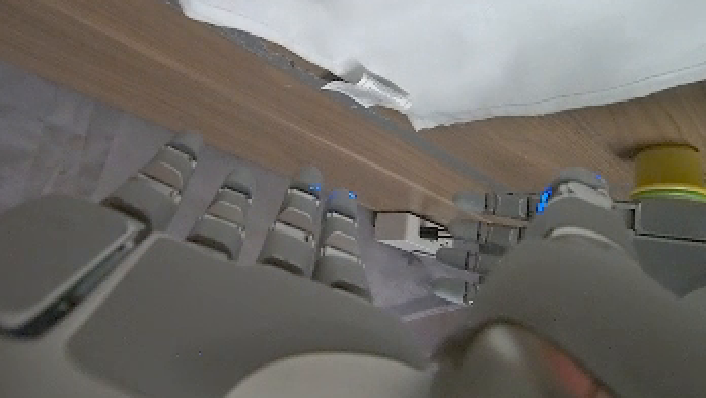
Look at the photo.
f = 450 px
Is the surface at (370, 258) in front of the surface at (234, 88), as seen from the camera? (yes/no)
No.

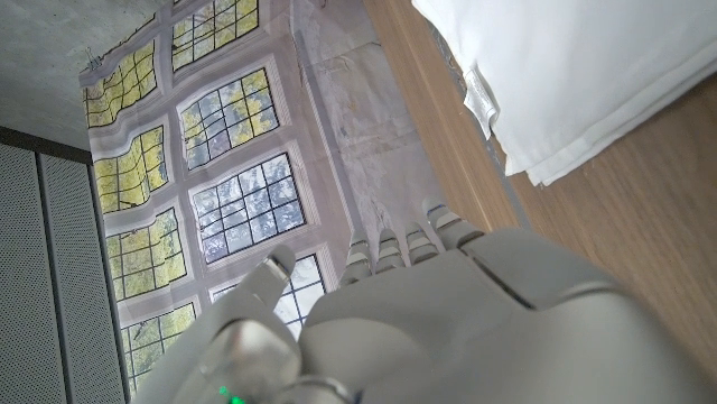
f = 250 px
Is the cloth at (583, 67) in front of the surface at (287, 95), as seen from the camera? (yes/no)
Yes.

